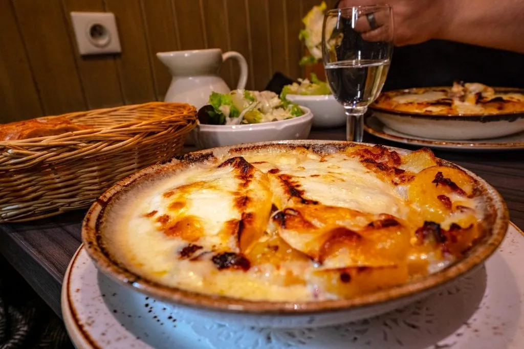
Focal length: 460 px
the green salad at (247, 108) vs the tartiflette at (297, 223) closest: the tartiflette
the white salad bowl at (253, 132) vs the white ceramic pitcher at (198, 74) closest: the white salad bowl
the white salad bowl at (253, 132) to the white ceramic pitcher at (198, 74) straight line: 12.9cm
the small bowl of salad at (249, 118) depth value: 49.7cm
